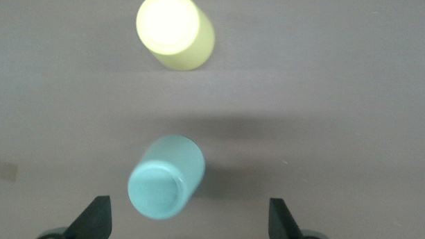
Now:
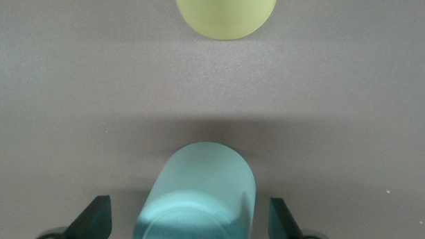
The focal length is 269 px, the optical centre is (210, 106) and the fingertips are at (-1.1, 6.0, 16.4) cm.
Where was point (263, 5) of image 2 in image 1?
[202, 55]
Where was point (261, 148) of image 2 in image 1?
[208, 137]
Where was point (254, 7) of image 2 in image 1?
[194, 57]
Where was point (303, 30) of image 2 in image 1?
[231, 63]
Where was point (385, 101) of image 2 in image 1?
[282, 105]
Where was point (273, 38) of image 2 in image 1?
[212, 69]
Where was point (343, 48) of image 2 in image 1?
[255, 74]
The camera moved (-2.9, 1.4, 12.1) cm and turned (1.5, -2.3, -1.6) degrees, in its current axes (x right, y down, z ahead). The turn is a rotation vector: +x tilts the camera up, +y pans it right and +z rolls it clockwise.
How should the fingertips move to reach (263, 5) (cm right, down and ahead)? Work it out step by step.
Match in image 1: (202, 55)
Lens distortion: small
Without the rotation = (202, 55) rotated by (-1.5, 2.3, 1.6) degrees = (214, 62)
Disparity in y = 62 - 5 = 57 px
Pixels from centre = 62 - 106 = -44 px
Depth = (focal length * move down - pixels from centre * move ahead) / disparity = (269 * 1.4 - (-44) * 12.1) / 57 = (376.6 - (-532.4)) / 57 = 909 / 57 = 15.9 cm
Right of the camera = (x - centre x) * depth / focal length = (263 - 210) * 15.9 / 269 = 3.1 cm
Down from the camera = (y - centre y) * depth / focal length = (5 - 106) * 15.9 / 269 = -6.0 cm
Offset = (right, down, depth) - fingertips = (3.1, -6.0, 15.9) - (-1.1, 6.0, 16.4) = (4.2, -12.0, -0.5) cm
Between the fingers? no
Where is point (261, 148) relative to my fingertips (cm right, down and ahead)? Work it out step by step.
Match in image 1: (208, 137)
Lens distortion: small
Without the rotation = (208, 137) rotated by (-1.5, 2.3, 1.6) degrees = (218, 144)
Disparity in x = 218 - 261 = -43 px
Pixels from centre = 218 - 210 = 8 px
Depth = (focal length * move right - pixels from centre * move ahead) / disparity = (269 * (-2.9) - 8 * 12.1) / (-43) = (-780.1 - 96.8) / (-43) = -876.9 / (-43) = 20.4 cm
Right of the camera = (x - centre x) * depth / focal length = (261 - 210) * 20.4 / 269 = 3.9 cm
Down from the camera = (y - centre y) * depth / focal length = (148 - 106) * 20.4 / 269 = 3.2 cm
Offset = (right, down, depth) - fingertips = (3.9, 3.2, 20.4) - (-1.1, 6.0, 16.4) = (5.0, -2.8, 4.0) cm
Between the fingers? no
